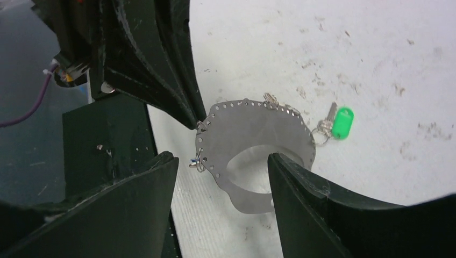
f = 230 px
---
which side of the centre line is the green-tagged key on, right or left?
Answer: Right.
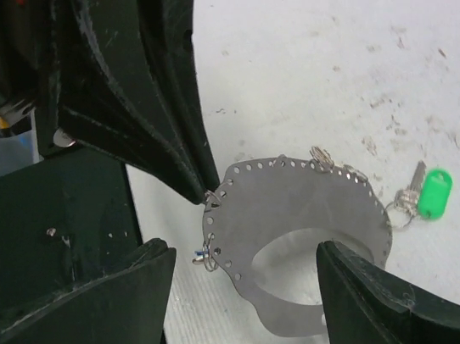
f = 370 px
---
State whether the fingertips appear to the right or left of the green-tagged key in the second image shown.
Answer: Left.
